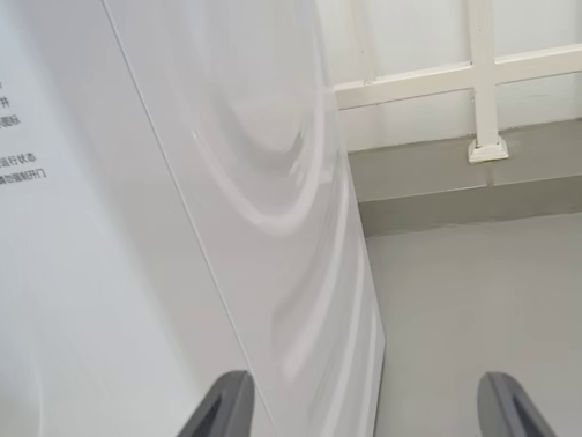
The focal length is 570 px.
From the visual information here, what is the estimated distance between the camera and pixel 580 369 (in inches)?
26.25

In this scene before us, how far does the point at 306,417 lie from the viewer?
41.1 cm

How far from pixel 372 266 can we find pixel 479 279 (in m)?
0.20

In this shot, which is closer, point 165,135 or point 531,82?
point 165,135

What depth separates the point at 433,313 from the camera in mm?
853

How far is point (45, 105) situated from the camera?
21.9 cm

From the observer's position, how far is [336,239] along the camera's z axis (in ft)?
1.92

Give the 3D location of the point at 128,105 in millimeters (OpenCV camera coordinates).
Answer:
(-67, -45, 258)

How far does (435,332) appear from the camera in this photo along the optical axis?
31.83 inches

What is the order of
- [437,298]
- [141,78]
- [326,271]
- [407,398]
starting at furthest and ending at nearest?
[437,298], [407,398], [326,271], [141,78]

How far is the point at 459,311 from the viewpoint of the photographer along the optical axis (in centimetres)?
84.1

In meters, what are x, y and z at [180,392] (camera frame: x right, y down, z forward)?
(-0.055, 0.085, 0.273)

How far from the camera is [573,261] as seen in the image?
88.4 centimetres

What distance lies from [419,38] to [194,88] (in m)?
0.95

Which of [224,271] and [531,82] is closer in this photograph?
[224,271]

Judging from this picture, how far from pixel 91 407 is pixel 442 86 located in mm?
992

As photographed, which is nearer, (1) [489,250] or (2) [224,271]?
(2) [224,271]

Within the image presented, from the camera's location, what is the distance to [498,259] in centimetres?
94.2

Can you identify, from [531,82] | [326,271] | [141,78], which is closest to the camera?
[141,78]

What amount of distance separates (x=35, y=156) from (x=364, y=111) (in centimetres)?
109.4

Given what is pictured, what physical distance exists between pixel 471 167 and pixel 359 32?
1.095 ft

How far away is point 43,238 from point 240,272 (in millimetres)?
118

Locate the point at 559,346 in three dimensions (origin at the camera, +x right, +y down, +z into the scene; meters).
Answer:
(0.360, 0.167, 0.713)
